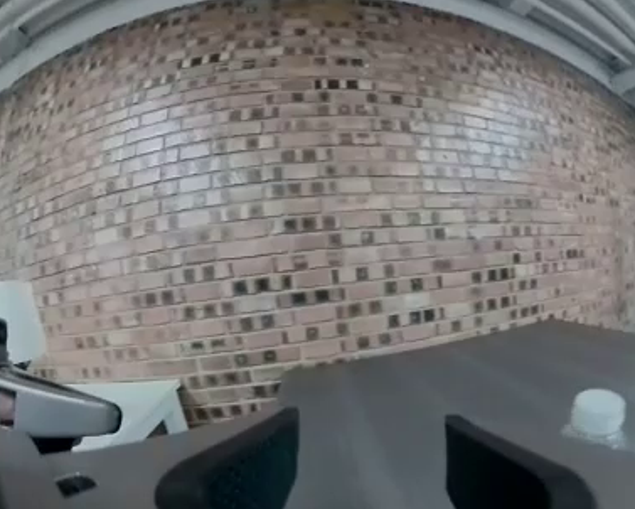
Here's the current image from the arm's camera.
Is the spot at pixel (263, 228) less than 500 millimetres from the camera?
nope

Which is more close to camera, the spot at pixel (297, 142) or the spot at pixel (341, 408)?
the spot at pixel (341, 408)

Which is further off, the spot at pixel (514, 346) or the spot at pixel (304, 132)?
the spot at pixel (304, 132)

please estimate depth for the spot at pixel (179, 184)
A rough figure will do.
862 millimetres

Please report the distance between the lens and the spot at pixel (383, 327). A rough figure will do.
830 millimetres

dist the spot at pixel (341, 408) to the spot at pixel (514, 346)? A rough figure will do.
617 millimetres

